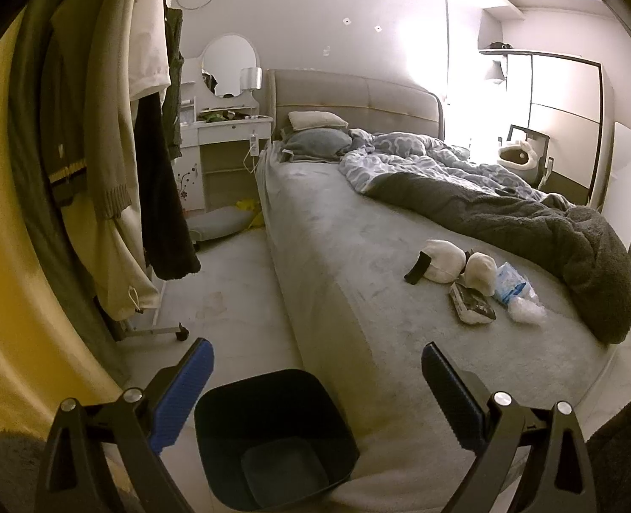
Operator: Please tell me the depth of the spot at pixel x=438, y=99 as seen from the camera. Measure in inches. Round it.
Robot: approx. 74 inches
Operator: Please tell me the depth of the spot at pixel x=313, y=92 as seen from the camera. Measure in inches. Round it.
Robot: approx. 63 inches
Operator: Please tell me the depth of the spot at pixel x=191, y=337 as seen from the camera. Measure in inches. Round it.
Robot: approx. 31 inches
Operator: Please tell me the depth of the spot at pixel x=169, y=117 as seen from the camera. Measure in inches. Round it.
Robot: approx. 32 inches
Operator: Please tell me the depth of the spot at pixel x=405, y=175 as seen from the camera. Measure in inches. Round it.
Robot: approx. 25 inches
